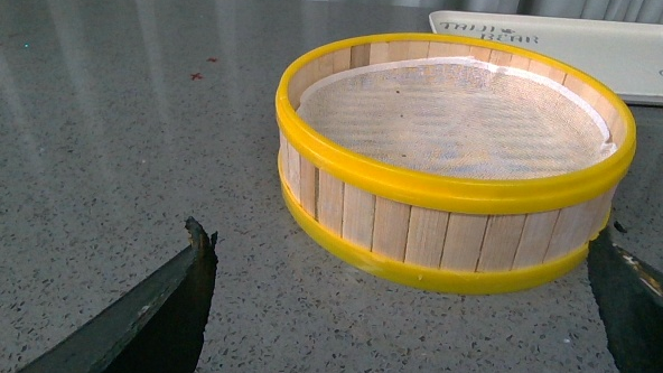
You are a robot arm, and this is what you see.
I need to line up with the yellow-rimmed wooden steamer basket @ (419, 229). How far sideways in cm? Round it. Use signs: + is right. 2
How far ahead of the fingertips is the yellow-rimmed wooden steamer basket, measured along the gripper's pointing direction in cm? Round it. 9
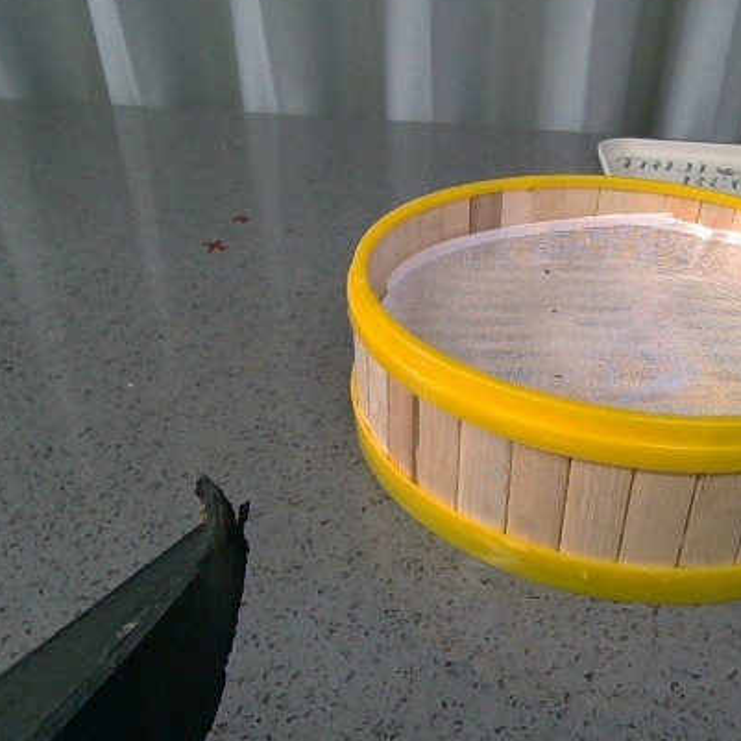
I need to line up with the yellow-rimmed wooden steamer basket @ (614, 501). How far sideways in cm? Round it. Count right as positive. 3
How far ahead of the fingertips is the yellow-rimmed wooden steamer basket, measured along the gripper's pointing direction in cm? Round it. 9
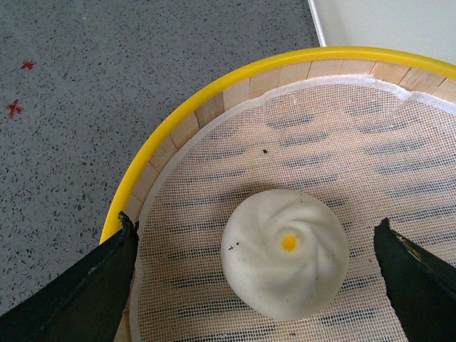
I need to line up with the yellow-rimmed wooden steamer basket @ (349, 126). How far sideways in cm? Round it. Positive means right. 6
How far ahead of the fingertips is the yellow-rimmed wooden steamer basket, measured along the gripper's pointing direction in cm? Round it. 8
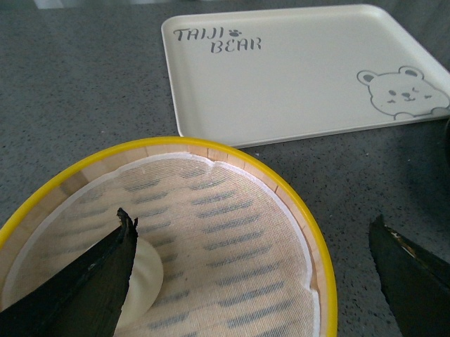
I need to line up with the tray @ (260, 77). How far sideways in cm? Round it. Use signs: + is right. 4
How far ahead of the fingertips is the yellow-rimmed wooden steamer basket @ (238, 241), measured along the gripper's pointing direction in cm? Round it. 9
